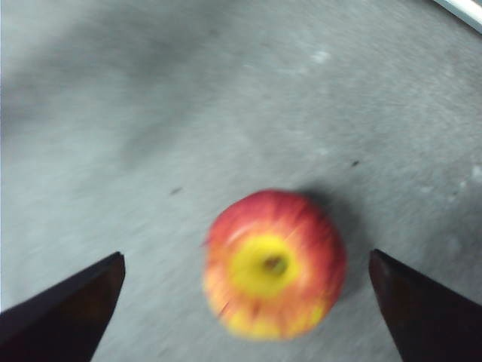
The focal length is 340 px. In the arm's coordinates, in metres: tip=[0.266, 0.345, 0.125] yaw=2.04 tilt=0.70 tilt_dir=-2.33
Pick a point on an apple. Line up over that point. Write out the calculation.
Apple: pixel (275, 269)
Where the gripper would land: (268, 264)
Gap right in the image ≈ 0.004 m
Gap up in the image ≈ -0.002 m
Image right, in the arm's axes = (cos(yaw), sin(yaw)) = (cos(2.04), sin(2.04)) = (-0.452, 0.892)
Image up, in the arm's axes = (-sin(yaw), cos(yaw)) = (-0.892, -0.452)
Move = gap right * image right + gap up * image up = 0.004 * (-0.452, 0.892) + (-0.002) * (-0.892, -0.452) = (0.000, 0.004) m
Target = tip + move = (0.266, 0.345) + (0.000, 0.004) = (0.266, 0.349) m
Length of the move = sqrt(0.000^2 + 0.004^2) = 0.004 m
Lined up to begin with (within 0.02 m)? 0.004 < 0.02, so yes
